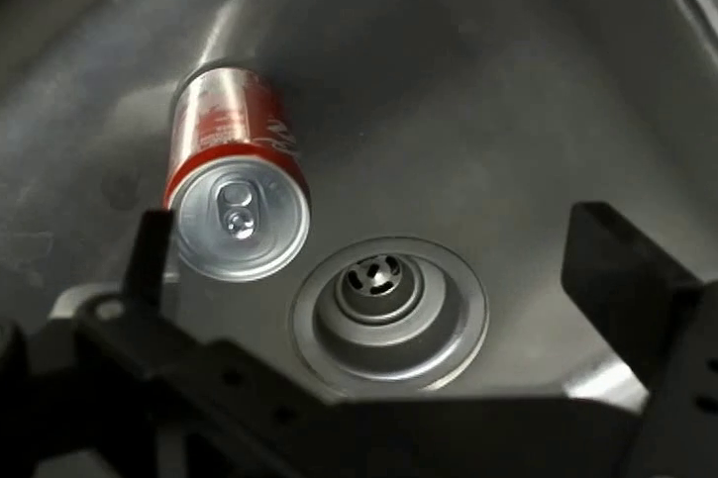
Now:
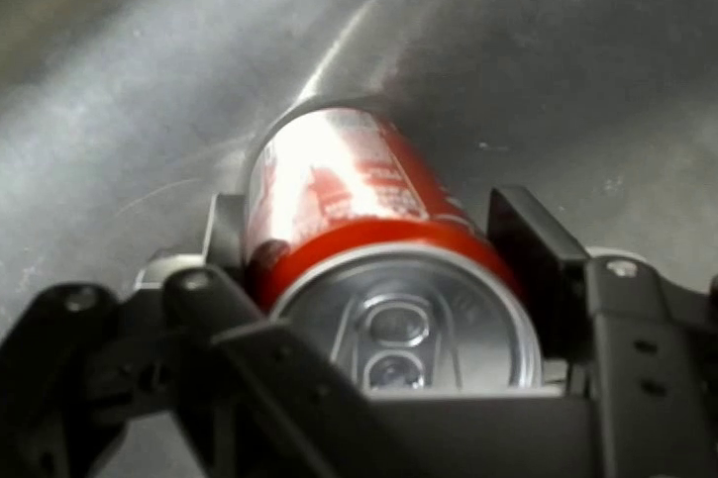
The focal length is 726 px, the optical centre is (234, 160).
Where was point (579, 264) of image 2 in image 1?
on the gripper
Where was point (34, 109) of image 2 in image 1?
[22, 87]
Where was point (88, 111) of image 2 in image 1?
[58, 87]
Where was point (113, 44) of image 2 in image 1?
[72, 44]
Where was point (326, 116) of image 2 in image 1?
[207, 88]
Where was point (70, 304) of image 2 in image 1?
on the gripper
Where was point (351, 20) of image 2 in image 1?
[222, 24]
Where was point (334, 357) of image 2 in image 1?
[201, 226]
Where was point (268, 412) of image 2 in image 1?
on the gripper
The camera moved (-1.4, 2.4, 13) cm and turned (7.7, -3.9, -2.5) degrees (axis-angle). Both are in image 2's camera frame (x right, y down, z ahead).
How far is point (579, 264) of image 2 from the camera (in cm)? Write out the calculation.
Same point in image 1: it moves with the camera, so can't triangulate
Depth by eye ≈ 13.1 cm
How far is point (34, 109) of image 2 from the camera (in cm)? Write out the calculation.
Same point in image 1: (22, 87)
Lens distortion: small
With the camera's turn undone = (22, 87) rotated by (-7.7, 3.9, 2.5) degrees = (77, 177)
Disparity in y = 177 - 109 = 68 px
Pixels from centre = 177 - 160 = 17 px
Depth = (focal length × move down - pixels from centre × move ahead) / disparity = (726 × 2.4 - 17 × 13) / 68 = (1742.4 - 221) / 68 = 1521.4 / 68 = 22.4 cm
